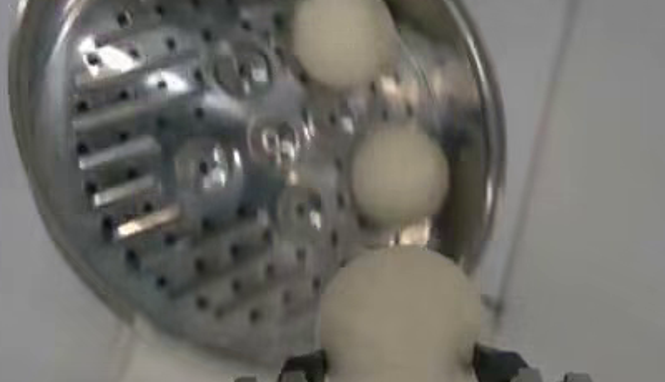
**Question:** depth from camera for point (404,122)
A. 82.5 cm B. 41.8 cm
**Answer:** B

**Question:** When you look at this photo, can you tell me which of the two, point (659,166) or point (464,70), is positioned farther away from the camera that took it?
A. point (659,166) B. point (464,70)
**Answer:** A

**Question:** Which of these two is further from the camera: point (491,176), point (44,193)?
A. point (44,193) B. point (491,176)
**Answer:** B

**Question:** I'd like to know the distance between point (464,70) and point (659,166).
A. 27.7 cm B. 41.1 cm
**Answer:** A

